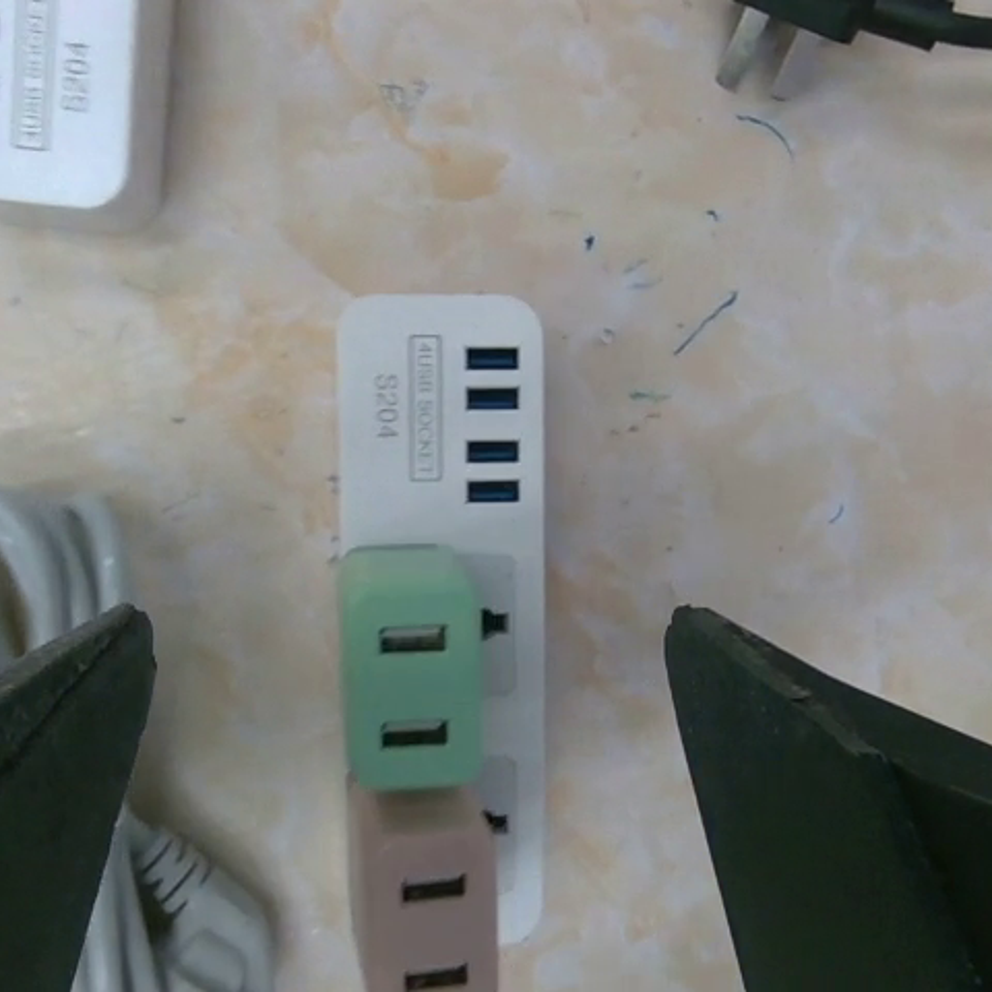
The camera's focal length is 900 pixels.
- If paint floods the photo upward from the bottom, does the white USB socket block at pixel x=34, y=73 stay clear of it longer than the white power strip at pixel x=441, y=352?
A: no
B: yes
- B
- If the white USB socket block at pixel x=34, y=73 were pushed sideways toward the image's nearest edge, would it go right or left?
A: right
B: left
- B
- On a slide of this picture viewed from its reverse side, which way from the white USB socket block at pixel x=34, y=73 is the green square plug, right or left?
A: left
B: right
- A
